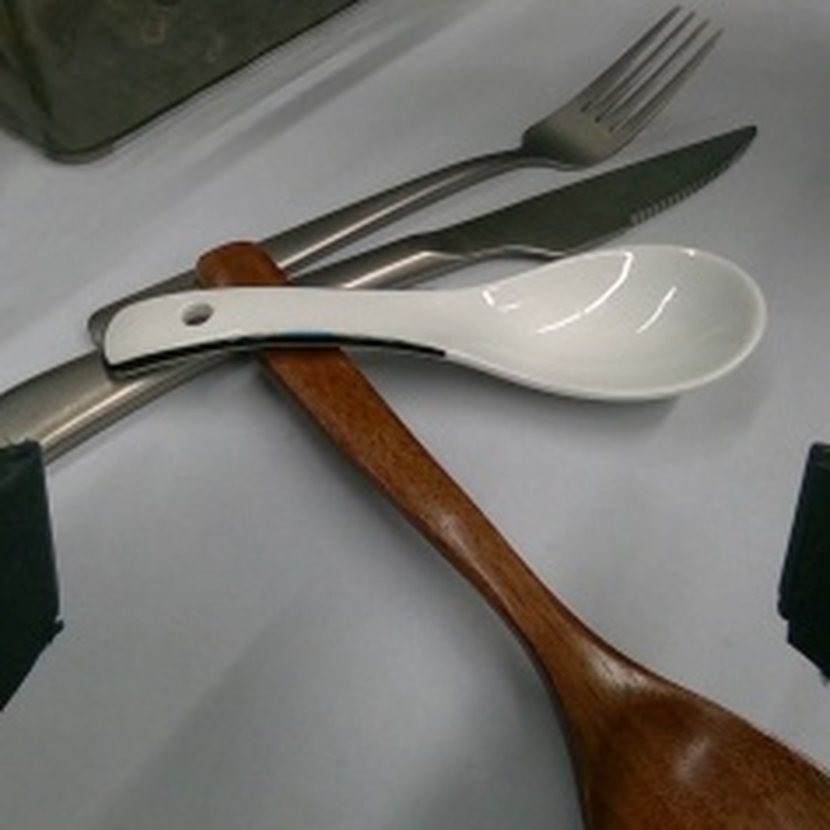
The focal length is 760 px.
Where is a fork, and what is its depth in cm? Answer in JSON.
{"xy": [68, 400], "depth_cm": 15.2}
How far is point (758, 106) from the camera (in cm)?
24.1
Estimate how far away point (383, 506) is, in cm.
14.7
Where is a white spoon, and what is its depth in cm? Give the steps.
Pixel: (621, 323)
Endpoints: (110, 322), (761, 322)
Apparent size = 761 − 110 = 651 px
Actual size ≈ 13.1 cm
Distance from the camera = focal length × actual size / apparent size = 760 × 13.1 / 651 = 15.3 cm
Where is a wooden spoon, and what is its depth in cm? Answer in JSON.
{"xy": [688, 775], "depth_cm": 10.5}
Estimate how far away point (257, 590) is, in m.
0.14
